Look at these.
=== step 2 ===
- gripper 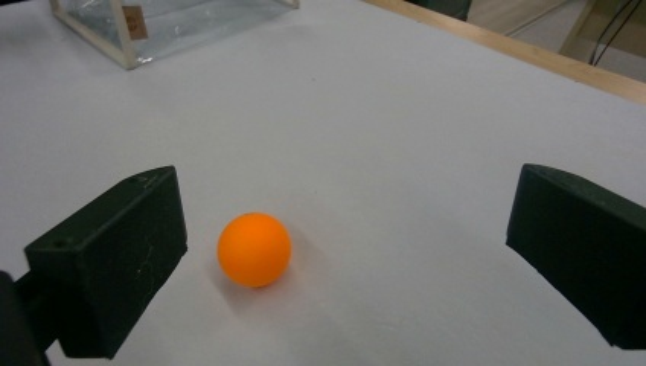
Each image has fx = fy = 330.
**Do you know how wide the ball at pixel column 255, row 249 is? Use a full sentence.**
Edge to edge, the ball at pixel column 255, row 249 spans 0.039 m.

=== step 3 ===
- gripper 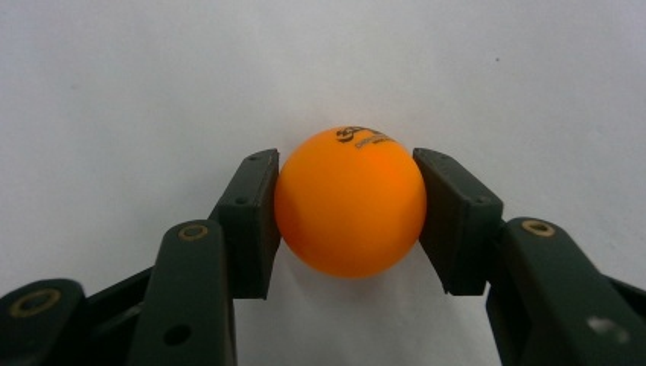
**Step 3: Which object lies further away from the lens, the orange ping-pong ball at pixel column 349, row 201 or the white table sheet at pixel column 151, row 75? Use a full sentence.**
When the orange ping-pong ball at pixel column 349, row 201 and the white table sheet at pixel column 151, row 75 are compared by camera distance, the farther is the white table sheet.

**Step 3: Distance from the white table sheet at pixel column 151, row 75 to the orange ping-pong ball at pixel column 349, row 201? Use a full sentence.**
The real-world distance between the orange ping-pong ball at pixel column 349, row 201 and the white table sheet at pixel column 151, row 75 is approximately 0.084 m.

